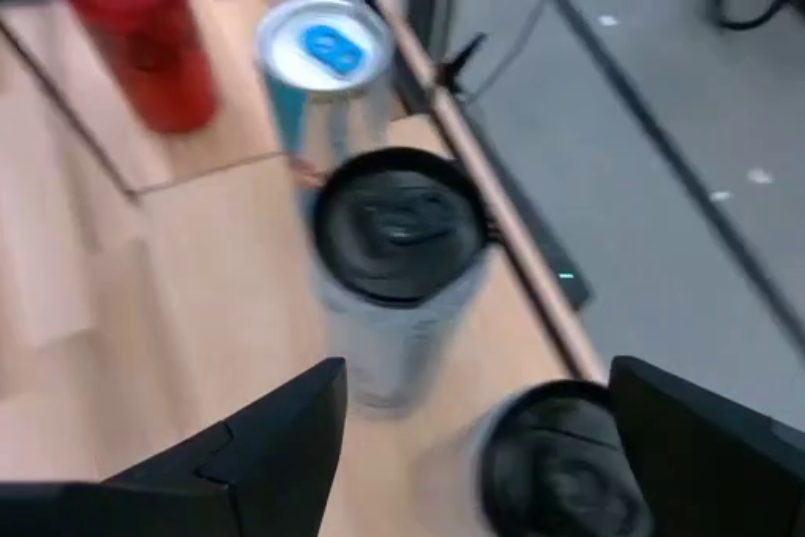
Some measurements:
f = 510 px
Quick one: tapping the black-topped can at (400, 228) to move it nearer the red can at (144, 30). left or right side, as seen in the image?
Right.
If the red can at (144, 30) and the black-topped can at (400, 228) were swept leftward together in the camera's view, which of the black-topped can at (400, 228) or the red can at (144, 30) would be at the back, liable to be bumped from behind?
The black-topped can.
